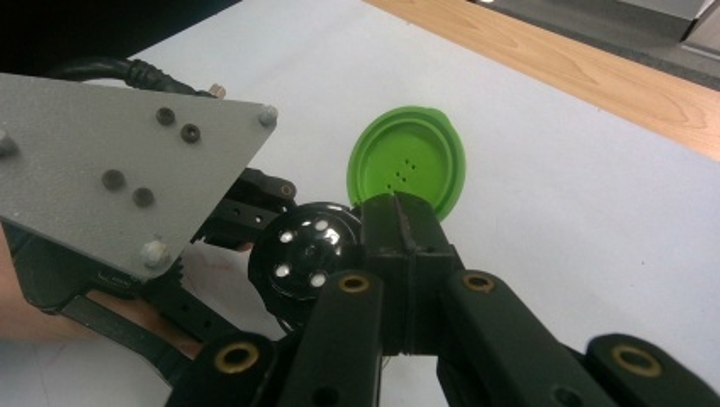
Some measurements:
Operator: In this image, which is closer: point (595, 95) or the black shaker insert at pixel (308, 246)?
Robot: The black shaker insert at pixel (308, 246)
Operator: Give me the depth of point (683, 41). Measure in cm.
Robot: 128.5 cm
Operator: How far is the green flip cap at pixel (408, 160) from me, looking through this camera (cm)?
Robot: 10.4 cm
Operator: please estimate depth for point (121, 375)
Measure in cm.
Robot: 20.2 cm
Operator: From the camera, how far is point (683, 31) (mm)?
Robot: 1324 mm
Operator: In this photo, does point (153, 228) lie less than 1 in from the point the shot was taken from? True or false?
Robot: False
